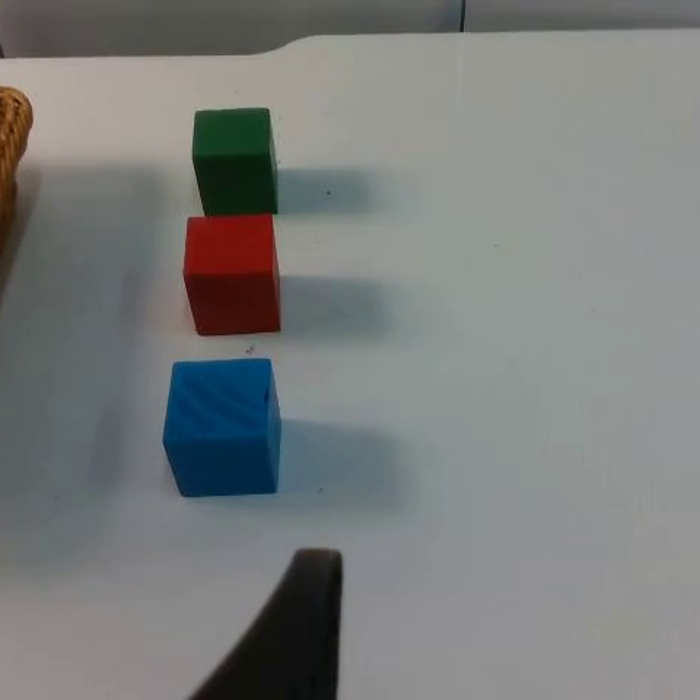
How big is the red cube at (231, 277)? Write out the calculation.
True size: about 6.8 cm
Edges: (227, 217), (235, 333)
Size in pixels = sqrt((235 - 227)^2 + (333 - 217)^2) = 116 px
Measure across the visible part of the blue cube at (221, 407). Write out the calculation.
True size: about 6.7 cm
Edges: (219, 360), (225, 494)
Size in pixels = sqrt((225 - 219)^2 + (494 - 360)^2) = 134 px
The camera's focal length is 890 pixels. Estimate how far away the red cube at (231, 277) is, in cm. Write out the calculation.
Distance = focal length * true size / size in pixels = 890 * 6.8 / 116 = 52.2 cm
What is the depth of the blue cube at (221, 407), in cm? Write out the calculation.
Distance = focal length * true size / size in pixels = 890 * 6.7 / 134 = 44.5 cm
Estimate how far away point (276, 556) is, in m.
0.43
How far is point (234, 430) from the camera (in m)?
0.42
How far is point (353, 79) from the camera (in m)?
0.71
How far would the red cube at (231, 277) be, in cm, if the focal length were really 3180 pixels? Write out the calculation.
Distance = focal length * true size / size in pixels = 3180 * 6.8 / 116 = 186.4 cm
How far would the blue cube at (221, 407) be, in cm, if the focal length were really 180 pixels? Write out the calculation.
Distance = focal length * true size / size in pixels = 180 * 6.7 / 134 = 9.0 cm
